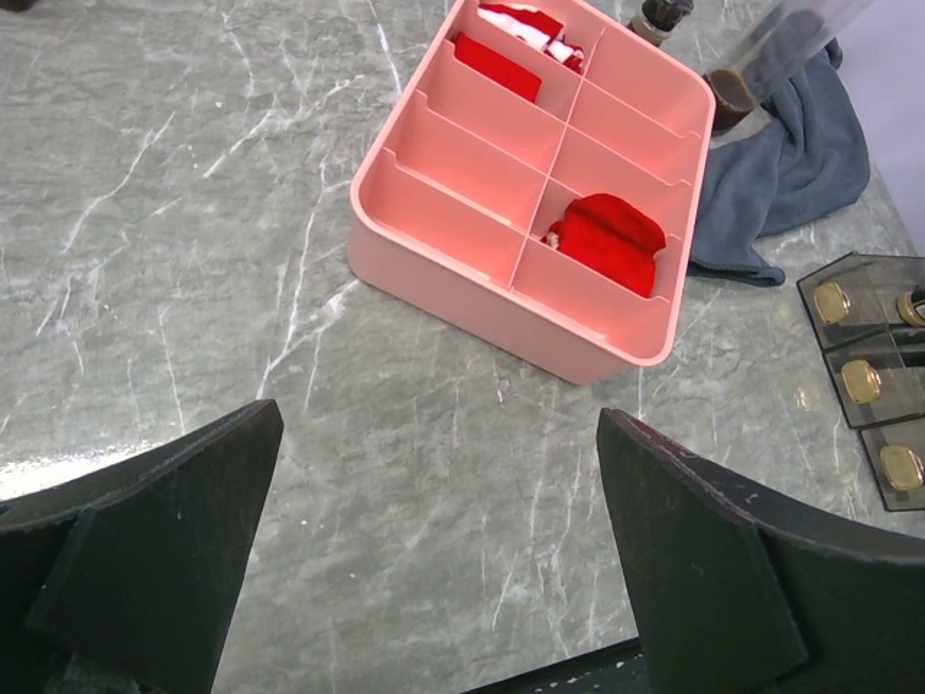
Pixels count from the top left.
Question: How far is the pink tray at [470, 169] beyond where the jaws currently end, along the gripper axis in metres? Leave out the unit.
Answer: 0.308

Question: what's the side-to-side gap from the fingers to the pink tray at [470, 169]
[metres]
Answer: right 0.009

